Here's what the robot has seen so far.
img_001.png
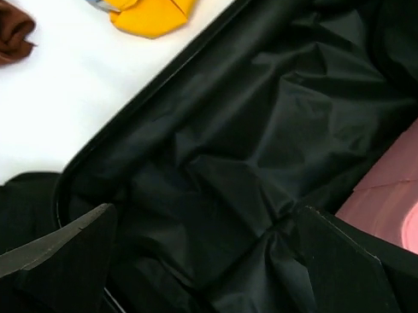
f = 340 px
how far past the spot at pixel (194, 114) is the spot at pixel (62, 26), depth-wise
98 mm
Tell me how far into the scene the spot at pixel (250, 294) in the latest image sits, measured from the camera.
360 mm
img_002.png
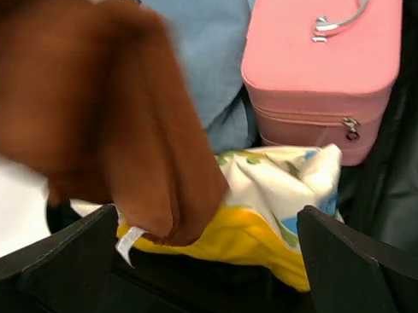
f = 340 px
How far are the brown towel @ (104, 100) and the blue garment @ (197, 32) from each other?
218 mm
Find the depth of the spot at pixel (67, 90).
155 mm
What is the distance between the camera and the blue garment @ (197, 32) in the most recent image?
362 mm
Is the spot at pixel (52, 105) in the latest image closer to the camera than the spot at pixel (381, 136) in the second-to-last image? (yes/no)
yes
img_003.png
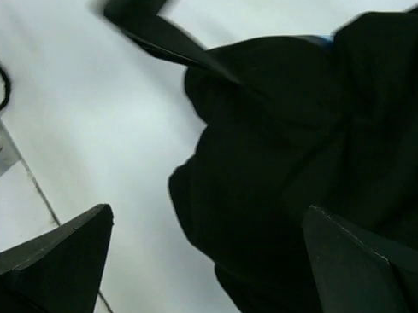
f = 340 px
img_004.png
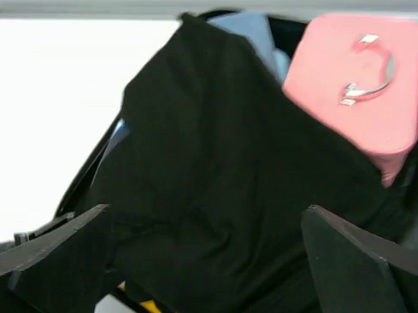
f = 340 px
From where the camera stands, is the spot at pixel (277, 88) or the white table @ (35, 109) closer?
the spot at pixel (277, 88)
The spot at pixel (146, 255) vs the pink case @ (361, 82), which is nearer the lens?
the spot at pixel (146, 255)
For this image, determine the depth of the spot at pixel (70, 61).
701 mm
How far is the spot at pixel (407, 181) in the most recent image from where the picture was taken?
349 mm
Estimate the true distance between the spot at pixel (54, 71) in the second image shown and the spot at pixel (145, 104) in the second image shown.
47 mm
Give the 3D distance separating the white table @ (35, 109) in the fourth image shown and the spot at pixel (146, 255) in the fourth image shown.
529 mm
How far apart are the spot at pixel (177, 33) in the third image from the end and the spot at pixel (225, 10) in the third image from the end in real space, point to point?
57 mm
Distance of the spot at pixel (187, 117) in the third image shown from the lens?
493 mm
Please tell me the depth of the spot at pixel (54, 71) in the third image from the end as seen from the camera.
151 mm
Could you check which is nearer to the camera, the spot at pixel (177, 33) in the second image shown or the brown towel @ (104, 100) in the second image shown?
the brown towel @ (104, 100) in the second image shown
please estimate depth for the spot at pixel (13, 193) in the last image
598 mm
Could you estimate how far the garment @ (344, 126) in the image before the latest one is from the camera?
251 mm
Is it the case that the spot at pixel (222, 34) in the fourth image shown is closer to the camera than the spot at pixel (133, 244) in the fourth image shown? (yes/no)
no
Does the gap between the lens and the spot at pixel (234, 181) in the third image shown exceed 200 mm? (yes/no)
yes
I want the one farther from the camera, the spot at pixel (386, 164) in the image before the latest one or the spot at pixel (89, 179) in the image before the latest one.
the spot at pixel (89, 179) in the image before the latest one
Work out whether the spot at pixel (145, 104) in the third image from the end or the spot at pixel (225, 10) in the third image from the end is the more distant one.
the spot at pixel (225, 10) in the third image from the end
